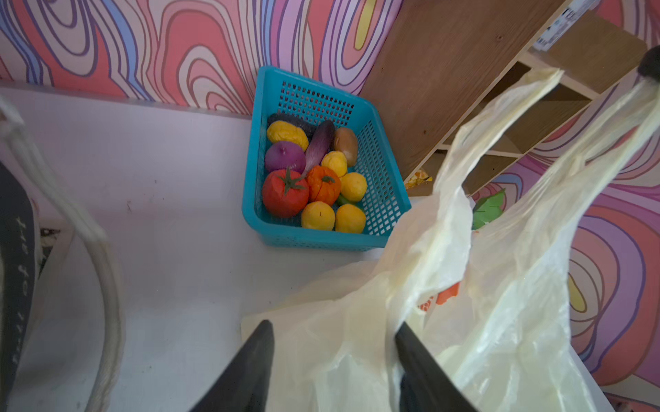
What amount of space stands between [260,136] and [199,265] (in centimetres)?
19.2

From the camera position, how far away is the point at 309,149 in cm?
47.7

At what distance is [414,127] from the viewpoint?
44.3cm

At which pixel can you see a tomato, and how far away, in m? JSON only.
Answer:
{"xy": [284, 193], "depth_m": 0.352}

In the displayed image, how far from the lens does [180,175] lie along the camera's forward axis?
0.374 meters

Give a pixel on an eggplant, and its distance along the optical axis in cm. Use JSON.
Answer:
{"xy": [320, 143], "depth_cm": 48.2}

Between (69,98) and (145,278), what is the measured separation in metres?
0.328

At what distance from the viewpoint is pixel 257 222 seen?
0.262 meters

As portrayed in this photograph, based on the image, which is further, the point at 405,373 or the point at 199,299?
the point at 199,299

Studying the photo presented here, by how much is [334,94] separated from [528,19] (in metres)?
0.330

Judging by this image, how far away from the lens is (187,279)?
0.980ft

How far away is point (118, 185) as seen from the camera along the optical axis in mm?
330

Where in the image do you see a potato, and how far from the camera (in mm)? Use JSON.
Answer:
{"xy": [346, 145], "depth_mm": 501}

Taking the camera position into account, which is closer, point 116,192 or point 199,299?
point 199,299

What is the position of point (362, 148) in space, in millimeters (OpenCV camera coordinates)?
(69, -114, 528)

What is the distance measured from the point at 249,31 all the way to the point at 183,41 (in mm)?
115

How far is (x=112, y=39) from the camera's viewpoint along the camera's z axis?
372mm

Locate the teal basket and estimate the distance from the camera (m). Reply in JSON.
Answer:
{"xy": [385, 186], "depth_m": 0.436}

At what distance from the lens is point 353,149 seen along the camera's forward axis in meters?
0.507

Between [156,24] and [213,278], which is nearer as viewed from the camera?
[213,278]

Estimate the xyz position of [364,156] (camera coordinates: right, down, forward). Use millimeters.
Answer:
(72, -95, 512)
